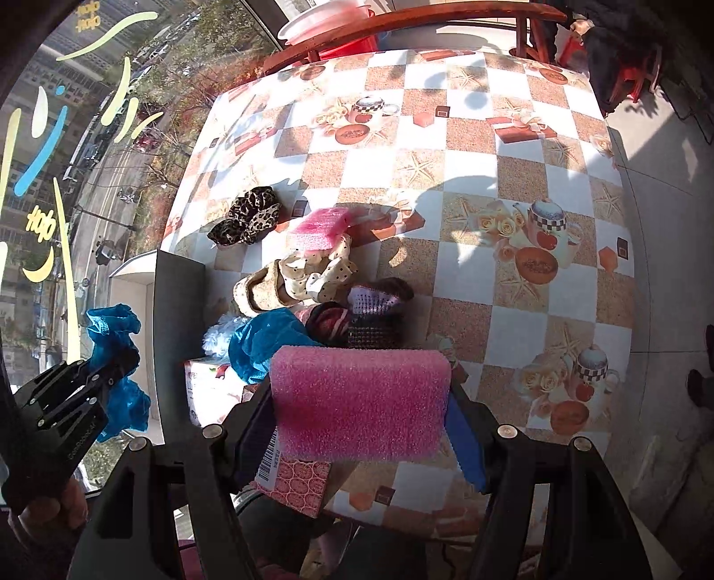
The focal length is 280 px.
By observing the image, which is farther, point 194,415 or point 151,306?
point 151,306

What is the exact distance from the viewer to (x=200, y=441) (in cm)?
6.3

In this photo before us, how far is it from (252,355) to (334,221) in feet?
0.527

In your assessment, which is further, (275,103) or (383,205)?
(275,103)

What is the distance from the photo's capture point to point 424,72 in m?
0.312

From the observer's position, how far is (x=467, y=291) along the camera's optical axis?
0.912ft

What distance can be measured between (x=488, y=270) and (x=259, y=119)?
1.544ft

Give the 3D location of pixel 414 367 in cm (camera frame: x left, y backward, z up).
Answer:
(-2.0, -9.9, -2.3)

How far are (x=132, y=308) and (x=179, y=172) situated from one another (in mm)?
1561

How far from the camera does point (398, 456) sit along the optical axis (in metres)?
0.100

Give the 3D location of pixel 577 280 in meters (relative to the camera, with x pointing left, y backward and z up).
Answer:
(-0.245, -0.238, 0.028)

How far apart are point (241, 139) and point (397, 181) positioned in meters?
0.327

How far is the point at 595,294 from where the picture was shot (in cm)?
22.9

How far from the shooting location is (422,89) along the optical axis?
315 mm

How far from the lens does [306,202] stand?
13.76 inches

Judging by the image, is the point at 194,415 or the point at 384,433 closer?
the point at 384,433

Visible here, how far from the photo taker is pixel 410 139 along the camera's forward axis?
1.029 feet
